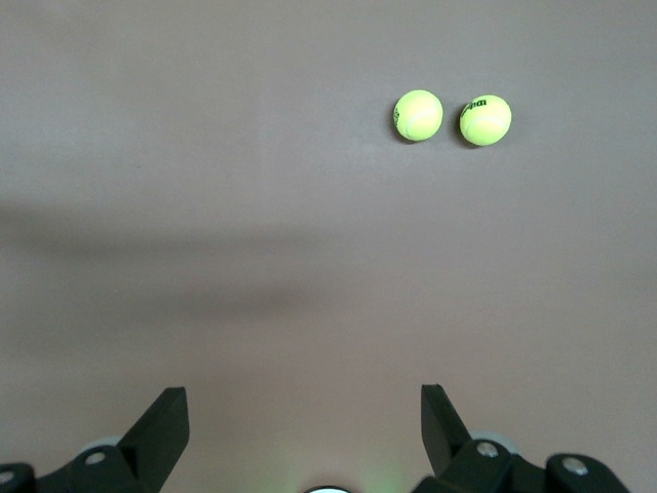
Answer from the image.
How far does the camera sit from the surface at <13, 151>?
60.6 centimeters or so.
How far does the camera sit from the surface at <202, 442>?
69.5 centimeters or so.
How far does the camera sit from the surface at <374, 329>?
65.2 centimeters or so.
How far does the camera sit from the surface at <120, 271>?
64.0 centimeters or so.
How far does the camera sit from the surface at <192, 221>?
62.3 centimeters or so.
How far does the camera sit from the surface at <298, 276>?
63.7 centimeters or so.
